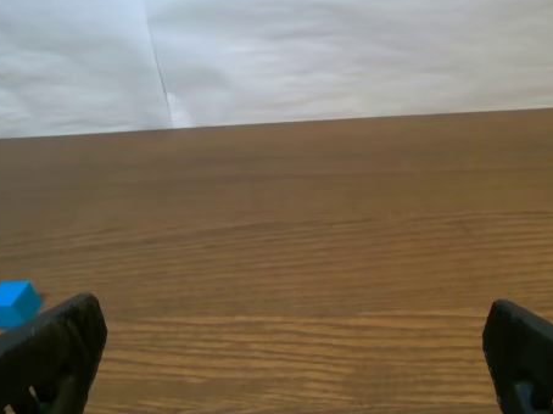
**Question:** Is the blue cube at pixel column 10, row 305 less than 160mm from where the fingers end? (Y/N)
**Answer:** N

